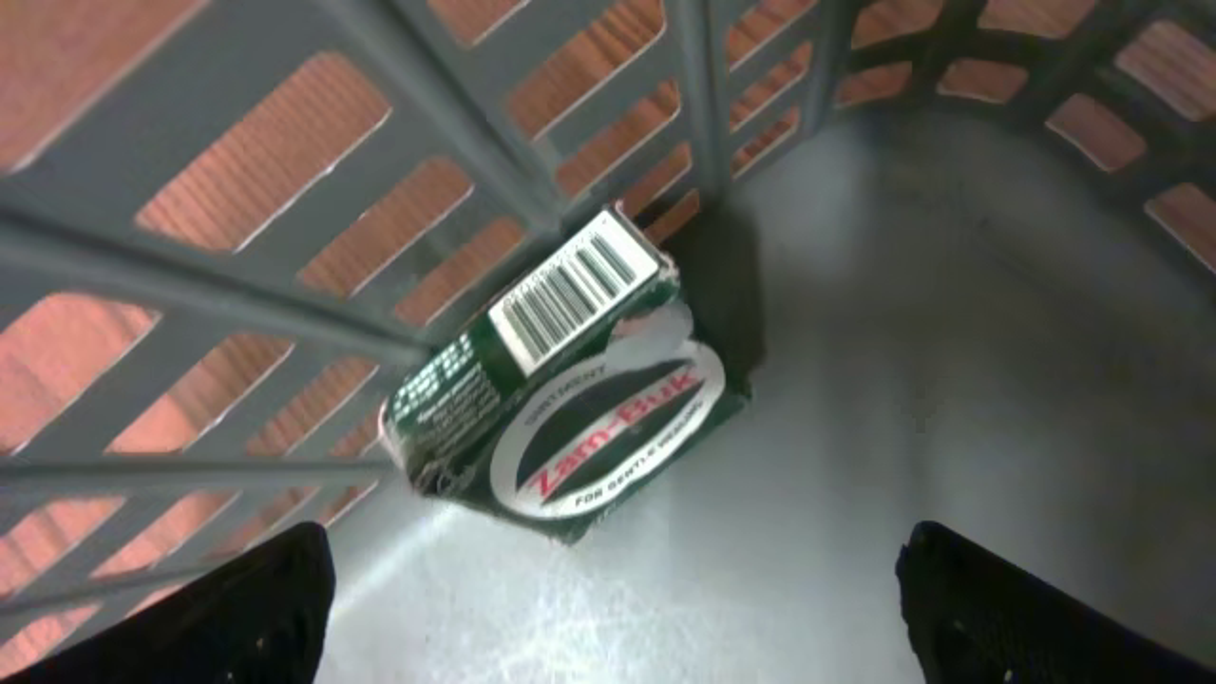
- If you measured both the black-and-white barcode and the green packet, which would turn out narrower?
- the black-and-white barcode
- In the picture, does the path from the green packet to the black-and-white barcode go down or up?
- up
